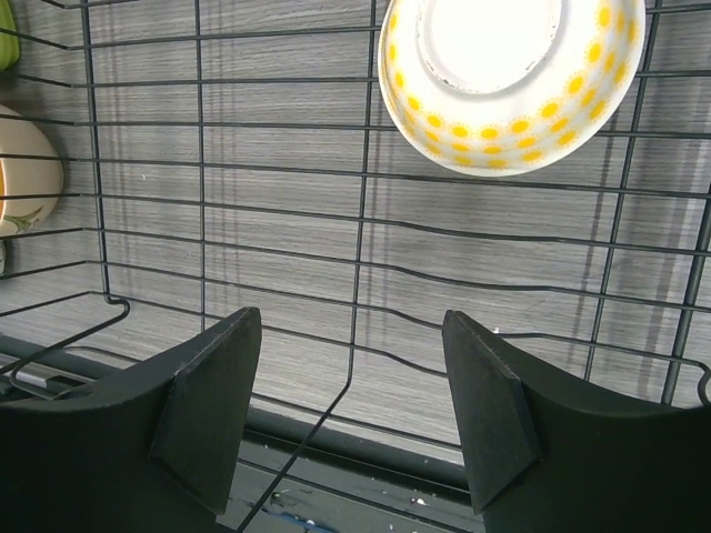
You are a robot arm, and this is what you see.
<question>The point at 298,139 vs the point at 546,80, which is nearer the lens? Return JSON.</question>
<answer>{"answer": "point at 546,80"}</answer>
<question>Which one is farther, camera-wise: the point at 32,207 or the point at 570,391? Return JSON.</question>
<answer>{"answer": "point at 32,207"}</answer>
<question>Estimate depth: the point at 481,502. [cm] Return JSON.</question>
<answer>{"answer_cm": 10.3}</answer>
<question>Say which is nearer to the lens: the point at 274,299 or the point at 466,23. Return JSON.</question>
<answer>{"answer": "point at 466,23"}</answer>
